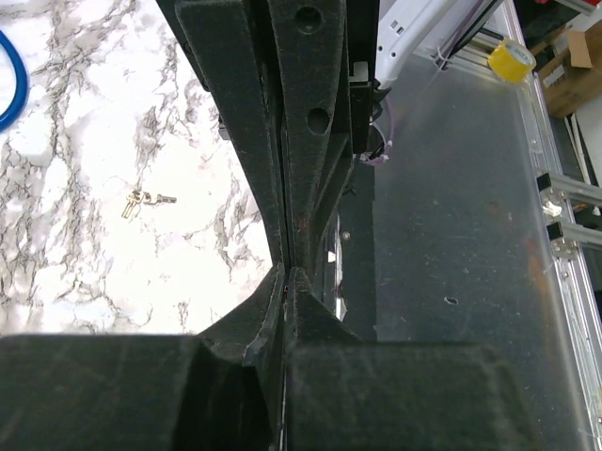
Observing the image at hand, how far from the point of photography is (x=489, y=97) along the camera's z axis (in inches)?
31.91

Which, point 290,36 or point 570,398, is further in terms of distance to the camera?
point 570,398

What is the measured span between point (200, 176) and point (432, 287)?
15.24 inches

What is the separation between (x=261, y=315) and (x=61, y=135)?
50.2cm

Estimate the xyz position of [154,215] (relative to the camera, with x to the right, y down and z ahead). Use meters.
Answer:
(-0.191, -0.018, 0.472)

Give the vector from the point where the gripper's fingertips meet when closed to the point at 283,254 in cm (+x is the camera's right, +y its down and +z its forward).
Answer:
(-0.2, -0.9, 0.4)

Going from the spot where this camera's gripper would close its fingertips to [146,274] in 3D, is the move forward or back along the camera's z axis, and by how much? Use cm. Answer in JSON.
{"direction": "forward", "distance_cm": 29.4}

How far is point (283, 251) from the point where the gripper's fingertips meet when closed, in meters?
0.011

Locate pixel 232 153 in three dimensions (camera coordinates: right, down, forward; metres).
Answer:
(-0.104, -0.113, 0.543)

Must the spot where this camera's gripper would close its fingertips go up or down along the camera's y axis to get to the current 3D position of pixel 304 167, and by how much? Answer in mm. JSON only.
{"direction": "up", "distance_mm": 42}

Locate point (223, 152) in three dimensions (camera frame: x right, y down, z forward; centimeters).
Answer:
(-11.7, -11.3, 53.9)

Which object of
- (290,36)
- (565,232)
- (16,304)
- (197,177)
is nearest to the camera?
(290,36)

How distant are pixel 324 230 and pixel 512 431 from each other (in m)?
0.151

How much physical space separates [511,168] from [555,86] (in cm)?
205.6

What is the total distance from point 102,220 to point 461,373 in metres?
0.492

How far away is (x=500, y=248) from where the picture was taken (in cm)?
65.6

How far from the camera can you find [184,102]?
1.797ft

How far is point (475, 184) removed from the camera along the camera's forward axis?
0.693 m

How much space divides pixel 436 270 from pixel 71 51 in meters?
0.635

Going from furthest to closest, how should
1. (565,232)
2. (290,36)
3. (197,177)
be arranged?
(565,232), (197,177), (290,36)

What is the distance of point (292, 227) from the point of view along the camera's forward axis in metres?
0.150

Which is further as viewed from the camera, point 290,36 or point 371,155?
point 371,155

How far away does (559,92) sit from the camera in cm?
225.1

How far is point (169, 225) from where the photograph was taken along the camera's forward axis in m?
0.474

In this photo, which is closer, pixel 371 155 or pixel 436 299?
pixel 436 299

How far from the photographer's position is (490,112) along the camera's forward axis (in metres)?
0.792

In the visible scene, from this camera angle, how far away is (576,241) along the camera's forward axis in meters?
0.698
